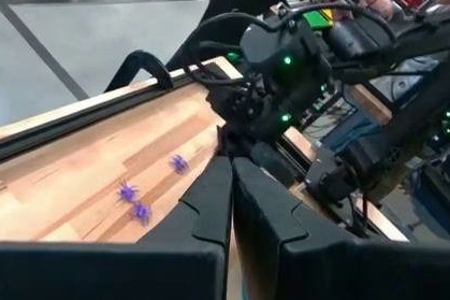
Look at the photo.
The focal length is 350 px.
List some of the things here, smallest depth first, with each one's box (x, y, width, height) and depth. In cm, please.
- purple spiky ball: [130, 201, 21, 25], 44.8 cm
- purple spiky ball: [118, 183, 19, 20], 45.7 cm
- purple spiky ball: [171, 155, 18, 18], 55.3 cm

